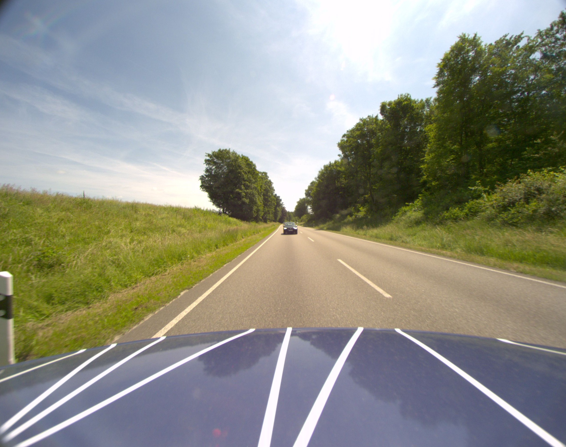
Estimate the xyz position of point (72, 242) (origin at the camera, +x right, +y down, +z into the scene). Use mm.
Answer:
(-7236, 663, 7518)

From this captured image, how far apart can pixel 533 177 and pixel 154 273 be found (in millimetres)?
21716

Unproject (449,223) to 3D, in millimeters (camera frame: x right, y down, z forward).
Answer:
(11765, 29, 14387)

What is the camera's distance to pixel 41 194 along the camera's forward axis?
11.8 metres

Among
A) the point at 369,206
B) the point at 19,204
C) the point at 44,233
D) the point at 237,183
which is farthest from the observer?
the point at 369,206

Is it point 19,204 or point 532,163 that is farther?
point 532,163

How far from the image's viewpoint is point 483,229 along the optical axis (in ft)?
36.1

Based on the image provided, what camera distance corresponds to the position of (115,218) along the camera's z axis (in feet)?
37.5

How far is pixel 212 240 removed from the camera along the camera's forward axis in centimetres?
1348

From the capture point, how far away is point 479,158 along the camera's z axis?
24538 mm

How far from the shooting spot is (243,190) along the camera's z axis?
41.4 meters

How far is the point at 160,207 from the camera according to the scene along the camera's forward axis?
2378 centimetres

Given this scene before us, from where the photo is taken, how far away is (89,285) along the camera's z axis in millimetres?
4804

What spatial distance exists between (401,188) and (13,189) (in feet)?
130

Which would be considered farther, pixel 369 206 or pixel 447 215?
pixel 369 206

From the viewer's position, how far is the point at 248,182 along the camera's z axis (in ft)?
144

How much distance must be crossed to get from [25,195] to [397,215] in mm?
29753

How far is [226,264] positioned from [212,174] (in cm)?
3689

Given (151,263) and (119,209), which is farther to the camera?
(119,209)

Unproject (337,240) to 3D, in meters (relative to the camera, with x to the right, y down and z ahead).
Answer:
(4.44, 1.40, 16.80)

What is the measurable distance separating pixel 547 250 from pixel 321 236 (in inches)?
647

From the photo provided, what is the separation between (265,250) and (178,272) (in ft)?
18.3

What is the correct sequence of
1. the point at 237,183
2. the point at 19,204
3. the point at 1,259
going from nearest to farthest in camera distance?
the point at 1,259
the point at 19,204
the point at 237,183
